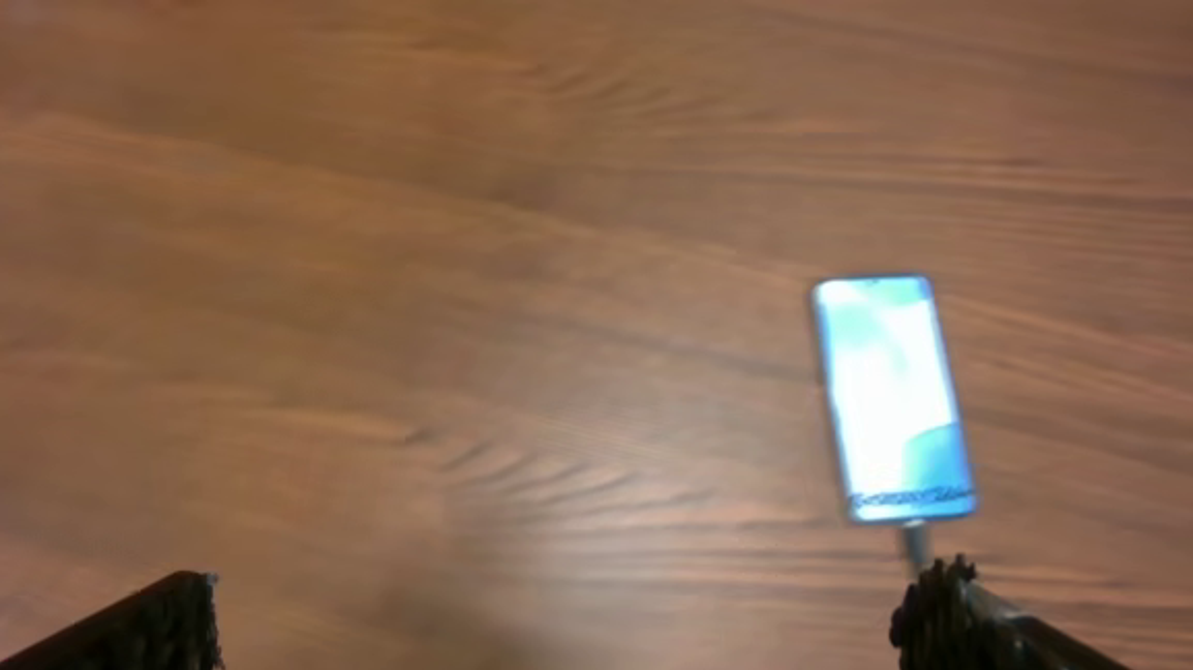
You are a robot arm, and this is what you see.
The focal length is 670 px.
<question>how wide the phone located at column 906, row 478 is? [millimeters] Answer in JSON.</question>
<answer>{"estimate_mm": 81}</answer>
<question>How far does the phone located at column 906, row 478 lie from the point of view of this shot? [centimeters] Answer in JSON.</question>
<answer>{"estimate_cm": 41.1}</answer>
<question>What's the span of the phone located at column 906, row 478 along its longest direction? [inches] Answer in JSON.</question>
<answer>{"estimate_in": 6.2}</answer>
